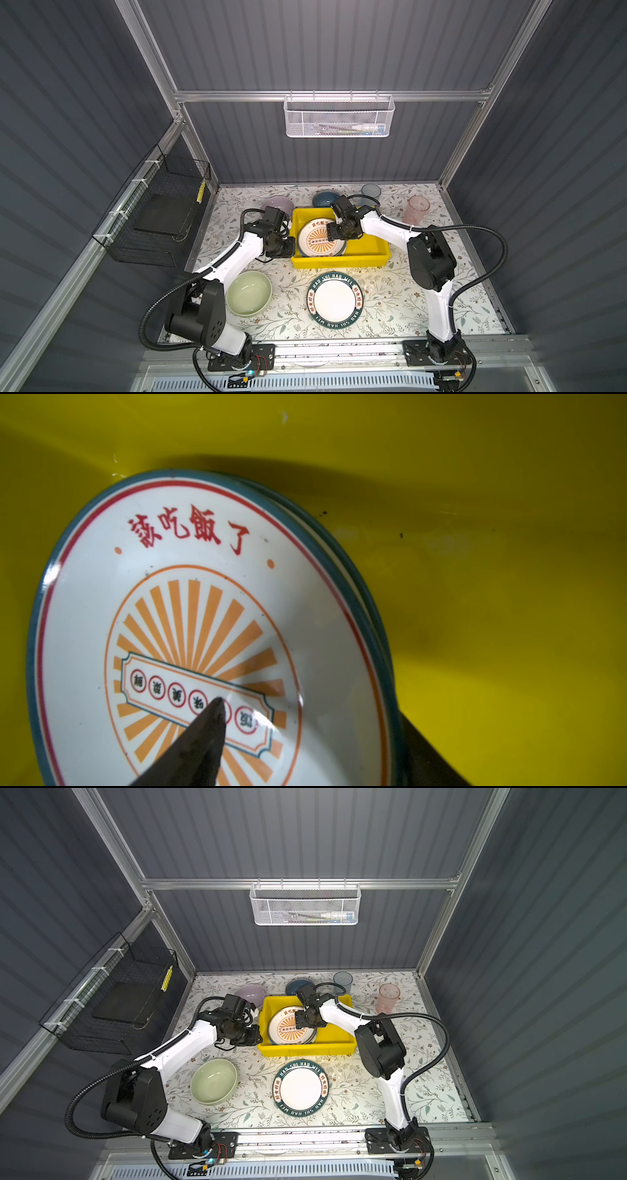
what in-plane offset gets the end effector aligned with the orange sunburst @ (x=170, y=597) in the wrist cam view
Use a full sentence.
For the TCP to aim directly at the orange sunburst @ (x=170, y=597), the required in-plane correction is 6.1 centimetres to the left and 3.6 centimetres up.
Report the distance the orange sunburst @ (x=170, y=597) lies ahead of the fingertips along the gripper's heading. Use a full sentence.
The gripper's remaining advance to be level with the orange sunburst @ (x=170, y=597) is 2.9 centimetres.
